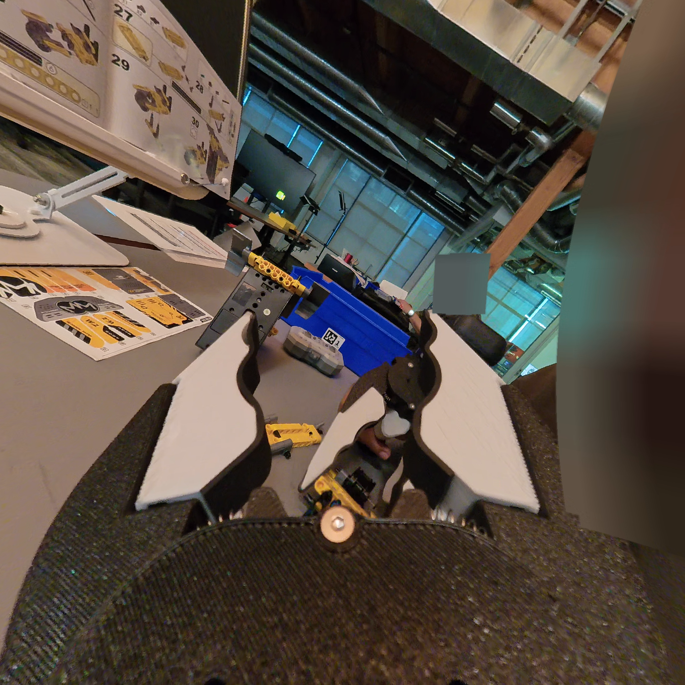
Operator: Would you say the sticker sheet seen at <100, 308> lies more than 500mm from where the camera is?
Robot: no
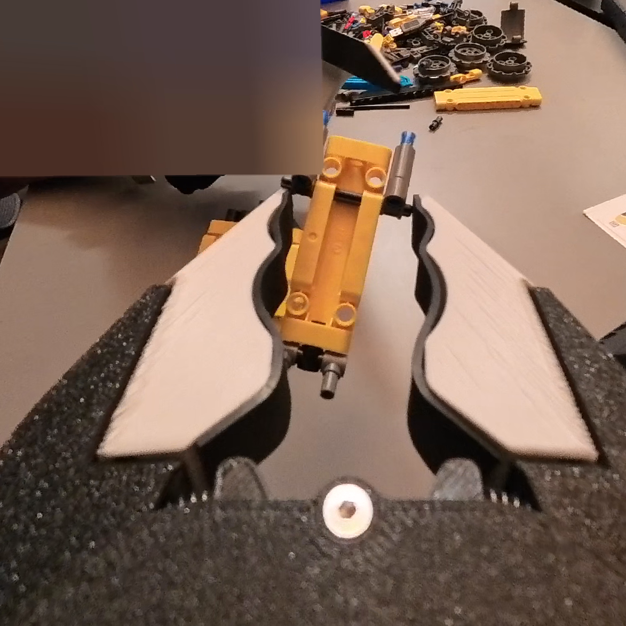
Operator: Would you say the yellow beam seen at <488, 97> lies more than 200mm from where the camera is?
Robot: yes
